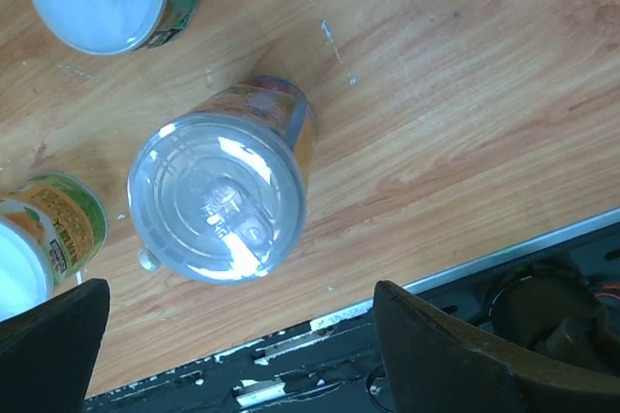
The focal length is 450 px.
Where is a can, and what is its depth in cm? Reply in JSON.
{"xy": [103, 9], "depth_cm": 20.7}
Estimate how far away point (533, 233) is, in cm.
29.3
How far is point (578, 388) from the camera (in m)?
0.062
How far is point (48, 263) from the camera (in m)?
0.263
